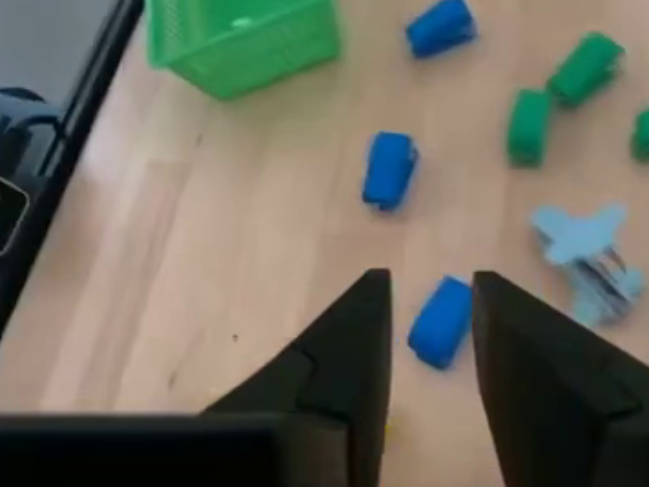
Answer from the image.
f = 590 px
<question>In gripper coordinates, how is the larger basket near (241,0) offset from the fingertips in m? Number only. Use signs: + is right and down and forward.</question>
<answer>[-0.110, -0.041, 0.339]</answer>
